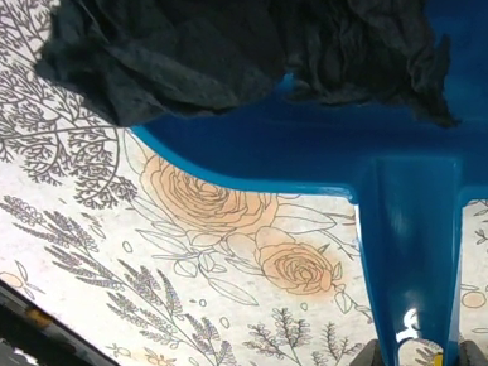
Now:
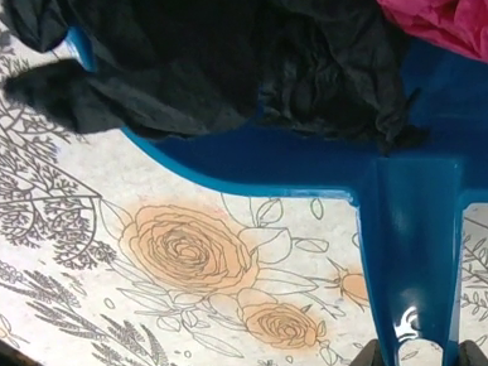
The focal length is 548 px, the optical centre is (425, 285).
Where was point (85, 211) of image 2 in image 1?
[108, 143]
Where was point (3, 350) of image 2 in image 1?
[16, 308]
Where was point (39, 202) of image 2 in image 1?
[64, 134]
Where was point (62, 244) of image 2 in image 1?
[84, 180]
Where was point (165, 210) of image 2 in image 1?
hidden
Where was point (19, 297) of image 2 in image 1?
[37, 241]
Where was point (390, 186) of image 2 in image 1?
on the gripper
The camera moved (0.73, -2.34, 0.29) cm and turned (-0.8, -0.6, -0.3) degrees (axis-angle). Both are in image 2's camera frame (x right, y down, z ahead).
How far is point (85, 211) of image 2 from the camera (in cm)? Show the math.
Match in image 1: (108, 143)
Lens distortion: small
Corrected for the turn = (108, 143) rotated by (0.8, 0.6, 0.3) degrees = (115, 134)
Shift in y = 134 − 211 = -77 px
Pixels from centre = 134 − 285 = -151 px
Depth = (focal length × move down − pixels from centre × move ahead) / shift = (548 × (-2.34) − (-151) × 0.29) / (-77) = (-1282.32 − (-43.79)) / (-77) = -1238.53 / (-77) = 16.1 cm
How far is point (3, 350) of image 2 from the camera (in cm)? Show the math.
Match in image 1: (16, 308)
Lens distortion: too large to triangulate
Estimated depth ≈ 22.7 cm
